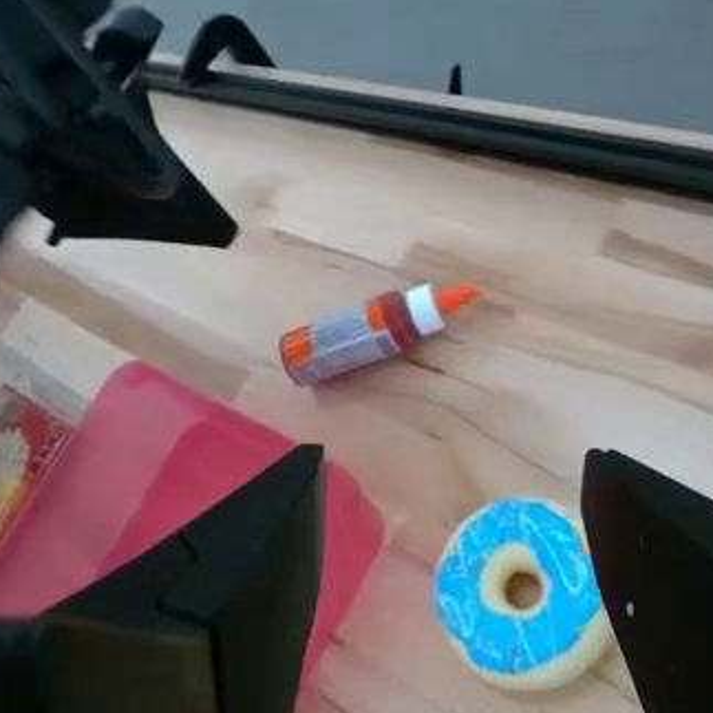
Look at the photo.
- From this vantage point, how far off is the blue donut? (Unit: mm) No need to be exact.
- 324 millimetres
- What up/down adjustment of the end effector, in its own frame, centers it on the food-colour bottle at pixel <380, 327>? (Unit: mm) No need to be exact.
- down by 70 millimetres
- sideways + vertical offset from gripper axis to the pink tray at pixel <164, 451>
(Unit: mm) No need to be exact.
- left by 158 millimetres; down by 164 millimetres
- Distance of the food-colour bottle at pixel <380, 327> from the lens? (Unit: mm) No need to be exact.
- 405 millimetres
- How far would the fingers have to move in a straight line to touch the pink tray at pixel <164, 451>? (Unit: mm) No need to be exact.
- 390 millimetres
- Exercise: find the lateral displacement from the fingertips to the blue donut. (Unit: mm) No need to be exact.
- right by 46 millimetres
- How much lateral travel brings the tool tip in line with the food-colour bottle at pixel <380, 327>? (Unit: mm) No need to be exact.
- left by 17 millimetres
